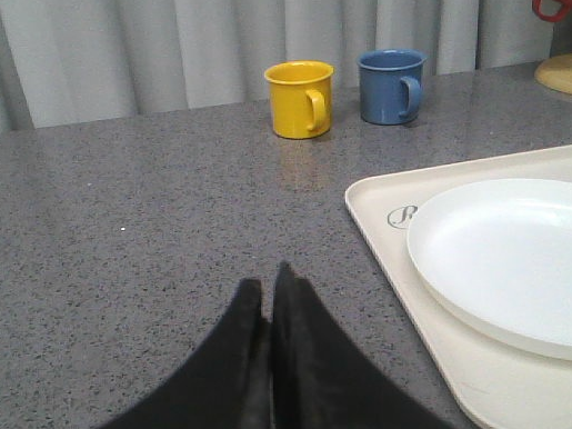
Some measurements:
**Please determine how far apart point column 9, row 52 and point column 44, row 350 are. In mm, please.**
460

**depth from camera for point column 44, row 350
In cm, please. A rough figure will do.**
35

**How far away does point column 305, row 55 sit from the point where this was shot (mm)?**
707

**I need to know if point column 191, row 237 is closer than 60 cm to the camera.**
Yep

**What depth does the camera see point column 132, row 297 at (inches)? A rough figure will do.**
15

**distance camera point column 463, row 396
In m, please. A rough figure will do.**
0.29

